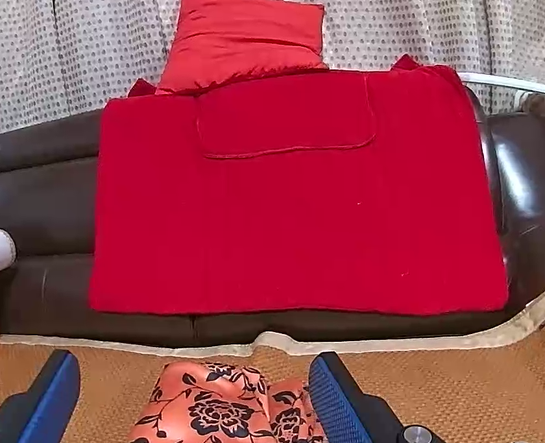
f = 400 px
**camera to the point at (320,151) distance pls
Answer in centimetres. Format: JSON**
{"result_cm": 80.8}

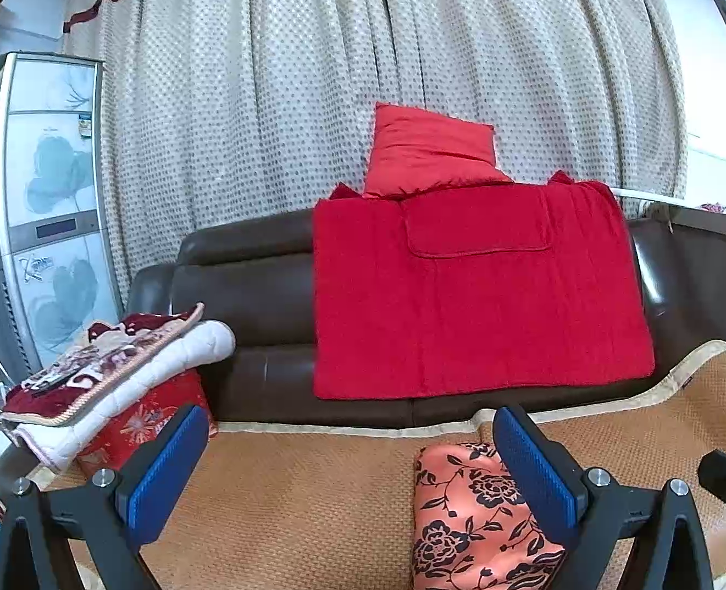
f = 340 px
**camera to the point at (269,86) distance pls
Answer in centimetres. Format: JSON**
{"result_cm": 92.7}

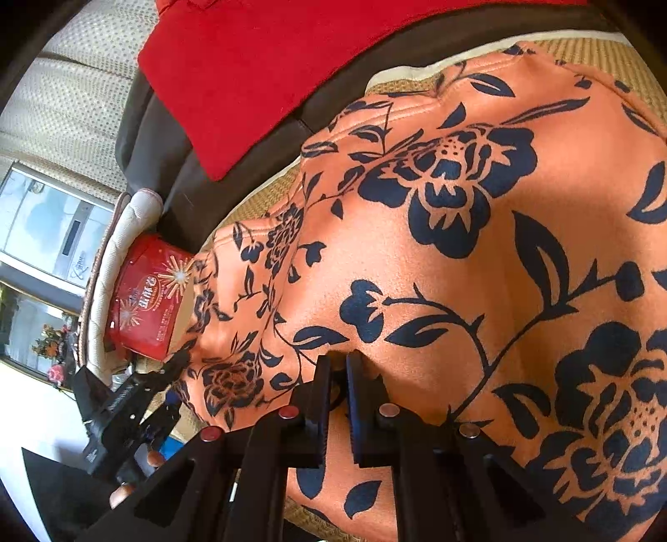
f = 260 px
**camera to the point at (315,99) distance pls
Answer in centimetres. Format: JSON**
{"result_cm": 29.4}

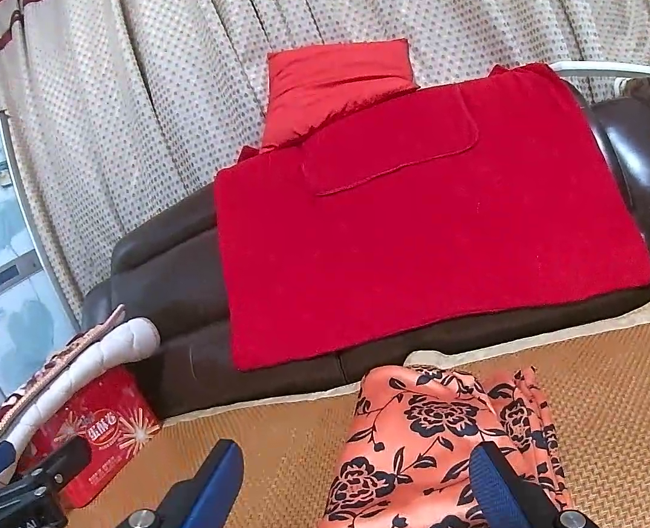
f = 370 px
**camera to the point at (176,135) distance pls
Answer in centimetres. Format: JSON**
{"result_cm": 106.8}

